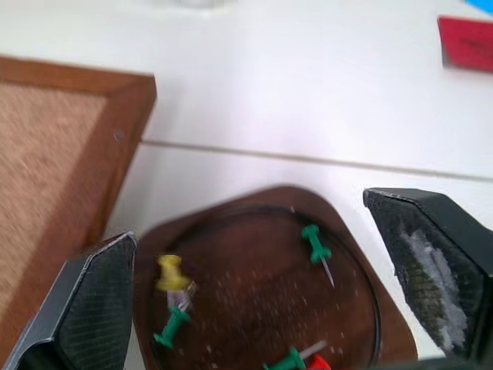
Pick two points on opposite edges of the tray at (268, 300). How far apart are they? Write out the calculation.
Physical size ≈ 7.7 cm
Edges: (247, 195), (280, 359)
Size in the image = √((280 - 247)² + (359 - 195)²) = 167 px
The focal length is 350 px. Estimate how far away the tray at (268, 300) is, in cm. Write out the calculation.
Distance from the camera = focal length · physical size / size in the image = 350 · 7.7 / 167 = 16.1 cm
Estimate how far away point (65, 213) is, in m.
0.143
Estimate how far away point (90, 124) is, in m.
0.167
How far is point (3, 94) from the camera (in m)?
0.174
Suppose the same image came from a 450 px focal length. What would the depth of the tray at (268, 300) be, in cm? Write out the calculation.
Distance from the camera = focal length · physical size / size in the image = 450 · 7.7 / 167 = 20.7 cm
